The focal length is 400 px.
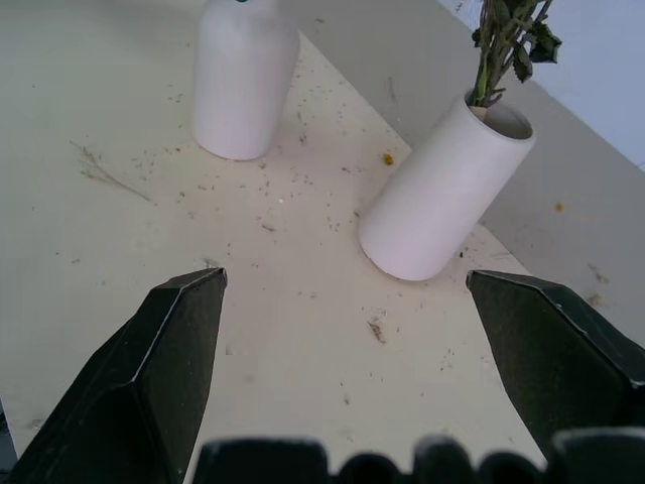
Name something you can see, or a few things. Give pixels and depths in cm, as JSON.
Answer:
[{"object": "short vase", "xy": [243, 81], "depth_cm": 28.9}, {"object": "cylinder", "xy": [443, 191], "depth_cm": 26.2}]

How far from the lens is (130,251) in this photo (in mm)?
265

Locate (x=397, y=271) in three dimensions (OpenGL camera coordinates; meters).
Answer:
(0.063, -0.024, -0.315)

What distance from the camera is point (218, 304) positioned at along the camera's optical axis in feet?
0.327

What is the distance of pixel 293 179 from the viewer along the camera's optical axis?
35.8 cm

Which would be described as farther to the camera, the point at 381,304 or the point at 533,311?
the point at 381,304

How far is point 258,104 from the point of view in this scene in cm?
30.8

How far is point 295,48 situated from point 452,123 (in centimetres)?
13.1

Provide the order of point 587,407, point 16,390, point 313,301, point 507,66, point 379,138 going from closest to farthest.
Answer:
point 587,407 → point 16,390 → point 507,66 → point 313,301 → point 379,138

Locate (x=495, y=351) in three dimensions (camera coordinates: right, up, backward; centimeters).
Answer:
(4.1, -2.6, -9.2)

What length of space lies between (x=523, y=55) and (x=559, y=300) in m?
0.192

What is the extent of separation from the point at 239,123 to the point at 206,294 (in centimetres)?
25.3

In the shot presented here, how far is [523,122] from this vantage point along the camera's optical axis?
0.257 m

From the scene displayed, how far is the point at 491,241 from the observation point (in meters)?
0.398

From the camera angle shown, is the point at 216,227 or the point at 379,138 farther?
the point at 379,138

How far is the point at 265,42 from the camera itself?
0.898 ft

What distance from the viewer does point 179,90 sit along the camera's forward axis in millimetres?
382

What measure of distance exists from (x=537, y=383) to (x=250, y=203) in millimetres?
273
